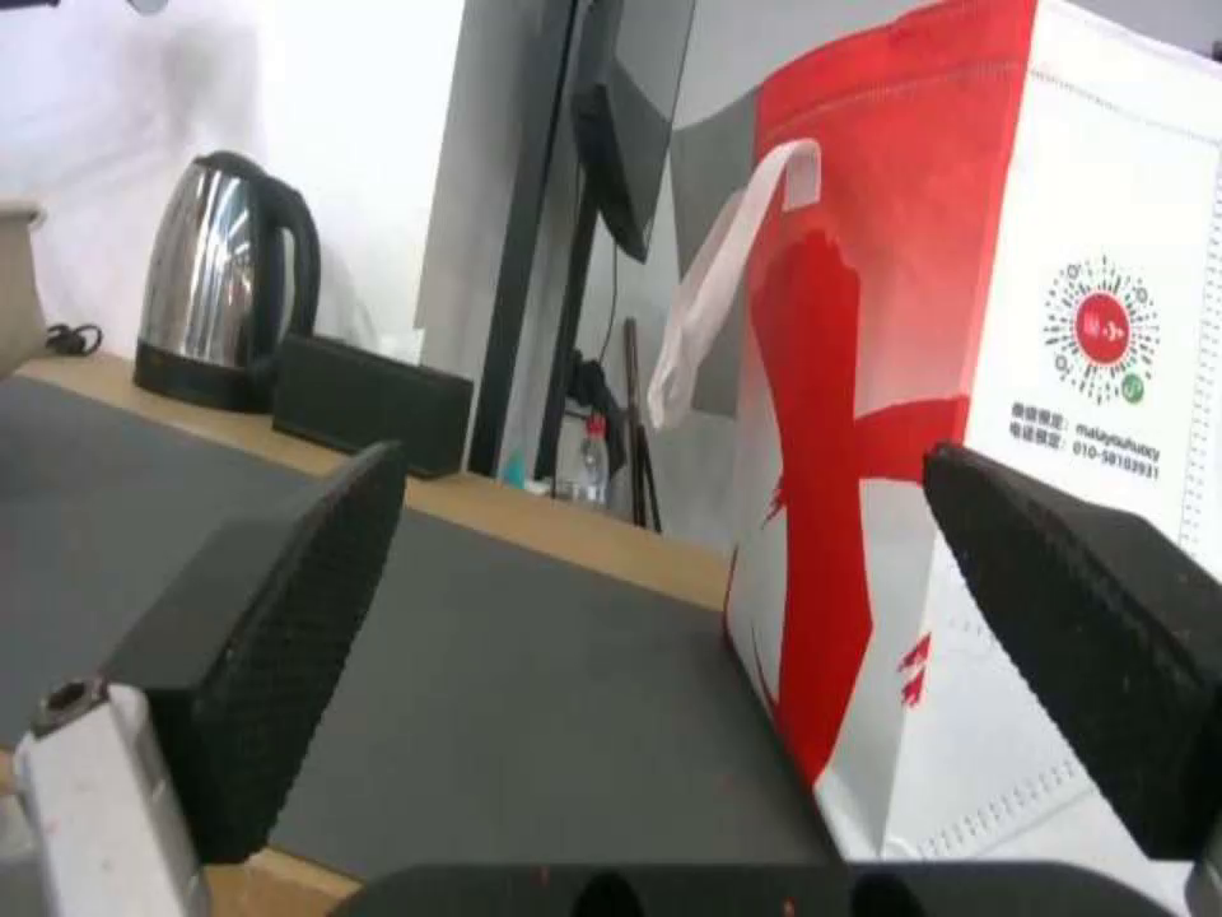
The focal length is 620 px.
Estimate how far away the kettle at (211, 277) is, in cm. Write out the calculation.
True span ≈ 20.1 cm
Edges: (151, 265), (317, 299)
Span in pixels = sqrt((317 - 151)^2 + (299 - 265)^2) = 169 px
Distance = focal length * true span / span in pixels = 620 * 20.1 / 169 = 73.7 cm
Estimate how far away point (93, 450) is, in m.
0.506
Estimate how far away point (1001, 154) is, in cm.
27.2
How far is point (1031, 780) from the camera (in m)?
0.290
